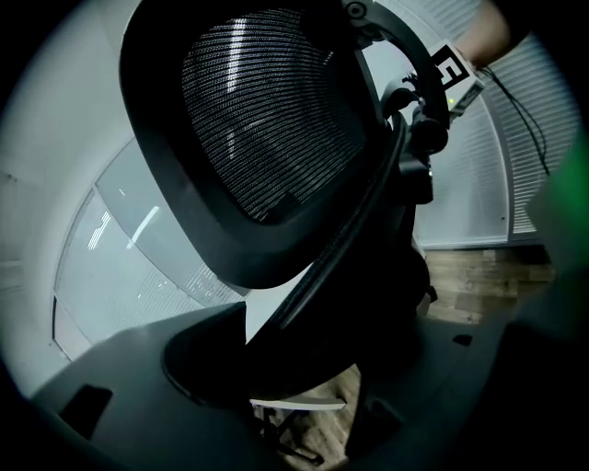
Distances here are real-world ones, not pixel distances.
What's the straight distance from the point at (211, 300) over to the point at (187, 244)?

Roughly 42.8 centimetres.

I want to know how far the point at (229, 293) is from the camera.

Roughly 89.7 centimetres.

Estimate the true distance between the point at (229, 293) and the point at (182, 262).

Roughly 39.7 centimetres.

Compute the depth of the point at (248, 293) in camera coordinates.

Roughly 93.4 centimetres.

